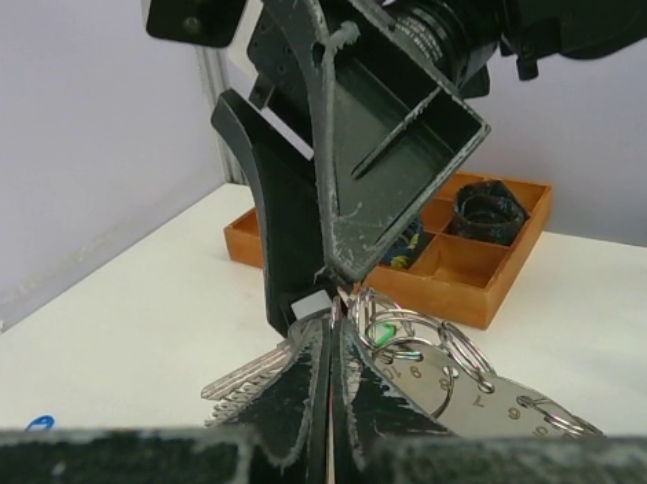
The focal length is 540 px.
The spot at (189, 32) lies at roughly 253 millimeters from the camera.
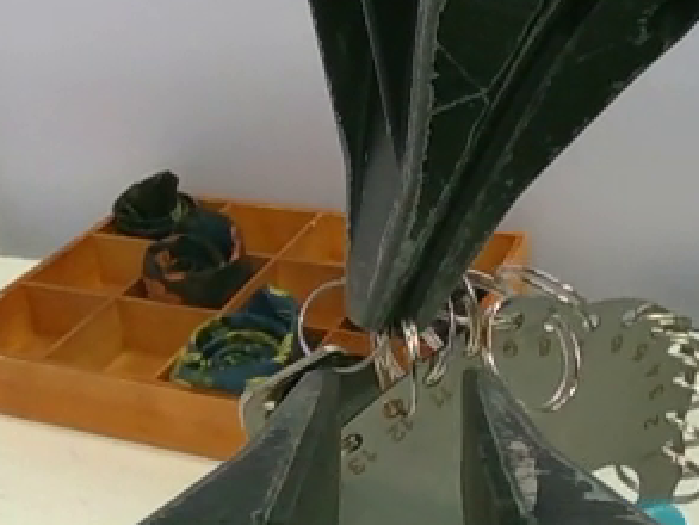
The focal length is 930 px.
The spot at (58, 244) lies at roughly 912 millimeters from the camera.
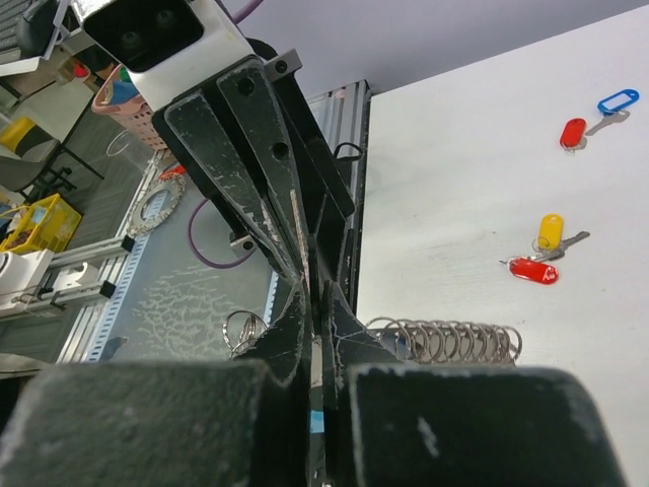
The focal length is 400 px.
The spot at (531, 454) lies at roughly 30 millimeters from the camera.
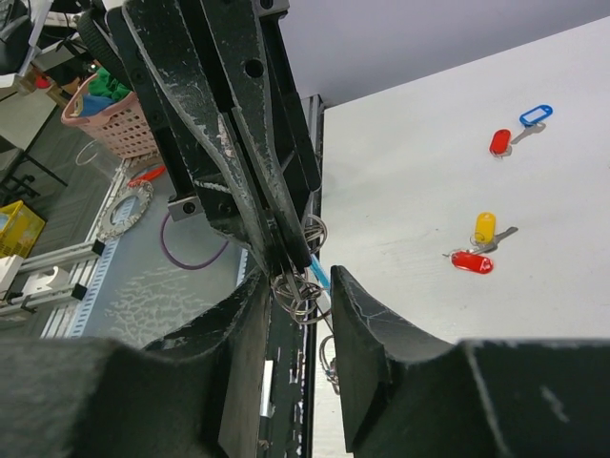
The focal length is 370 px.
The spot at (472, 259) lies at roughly 462 millimeters from the camera.
